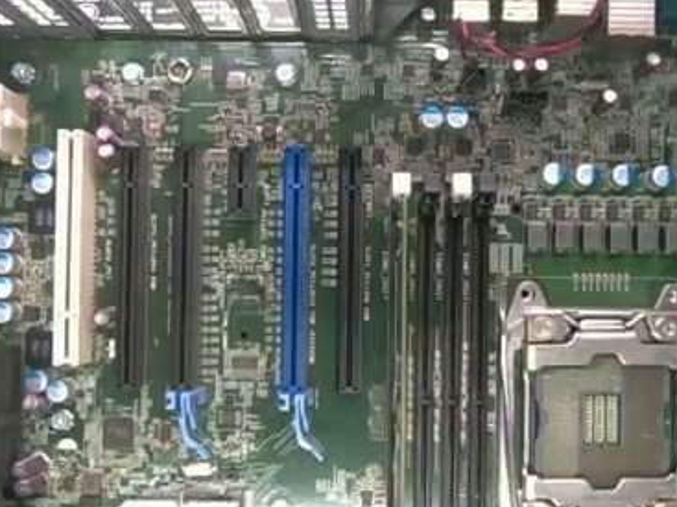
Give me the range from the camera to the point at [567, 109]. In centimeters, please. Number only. 27.7
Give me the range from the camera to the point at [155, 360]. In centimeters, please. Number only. 27.8
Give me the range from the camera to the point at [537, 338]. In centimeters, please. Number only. 26.8
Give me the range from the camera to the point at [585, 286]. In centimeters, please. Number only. 27.3
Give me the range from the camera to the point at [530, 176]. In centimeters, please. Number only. 27.6
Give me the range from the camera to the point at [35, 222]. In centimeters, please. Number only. 27.8
